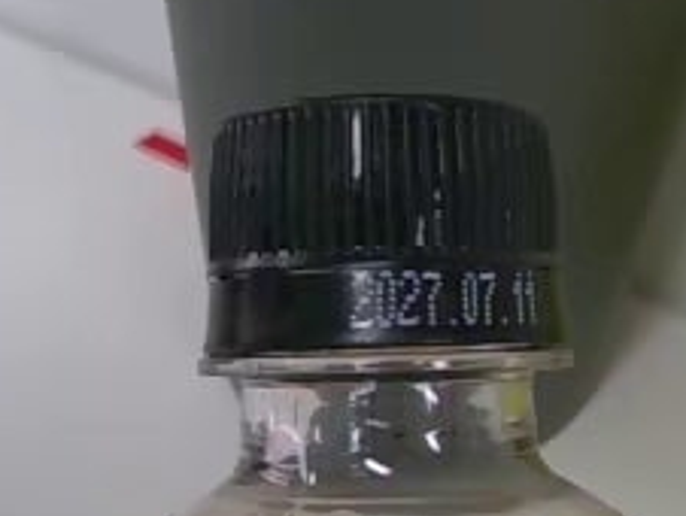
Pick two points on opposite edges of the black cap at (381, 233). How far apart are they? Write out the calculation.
Real size ≈ 2.2 cm
Edges: (376, 99), (386, 351)
Size in pixels = √((386 − 376)² + (351 − 99)²) = 252 px
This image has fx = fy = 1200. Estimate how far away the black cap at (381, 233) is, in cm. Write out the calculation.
Distance from the camera = focal length × real size ÷ size in pixels = 1200 × 2.2 ÷ 252 = 10.5 cm
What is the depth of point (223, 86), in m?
0.365
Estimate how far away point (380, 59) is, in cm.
32.1
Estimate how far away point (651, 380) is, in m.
0.484
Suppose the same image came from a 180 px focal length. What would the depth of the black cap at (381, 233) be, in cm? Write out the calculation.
Distance from the camera = focal length × real size ÷ size in pixels = 180 × 2.2 ÷ 252 = 1.6 cm
